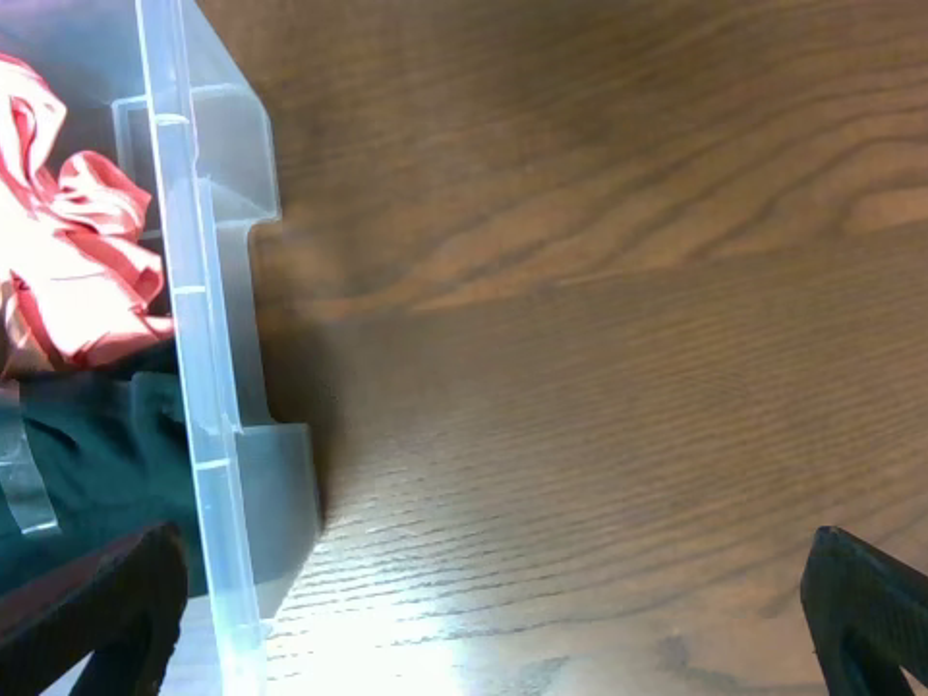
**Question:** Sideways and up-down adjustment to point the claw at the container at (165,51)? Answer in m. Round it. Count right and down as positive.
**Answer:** -0.10, -0.07

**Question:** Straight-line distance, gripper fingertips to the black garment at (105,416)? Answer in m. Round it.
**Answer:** 0.20

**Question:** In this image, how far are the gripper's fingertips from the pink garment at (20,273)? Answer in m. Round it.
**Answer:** 0.26

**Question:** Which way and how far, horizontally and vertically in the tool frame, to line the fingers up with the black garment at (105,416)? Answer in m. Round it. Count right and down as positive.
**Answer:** -0.15, 0.05

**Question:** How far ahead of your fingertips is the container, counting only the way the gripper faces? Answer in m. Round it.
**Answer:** 0.13

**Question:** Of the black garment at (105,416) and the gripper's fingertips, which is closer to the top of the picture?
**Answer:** the black garment at (105,416)

